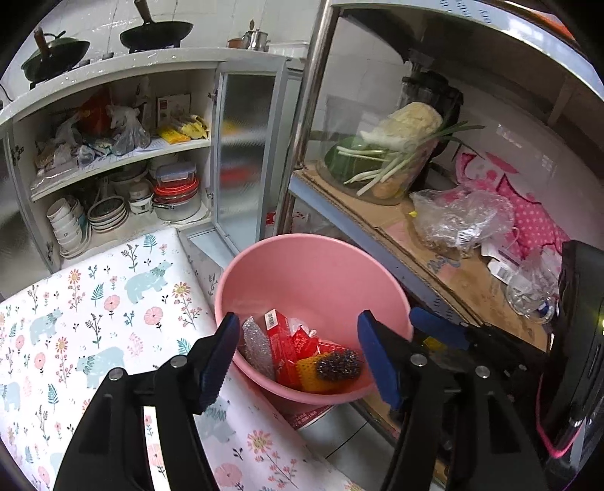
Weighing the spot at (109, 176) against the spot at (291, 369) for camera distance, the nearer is the spot at (291, 369).
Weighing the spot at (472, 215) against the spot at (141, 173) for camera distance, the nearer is the spot at (472, 215).
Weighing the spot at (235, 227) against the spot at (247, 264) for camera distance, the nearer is the spot at (247, 264).
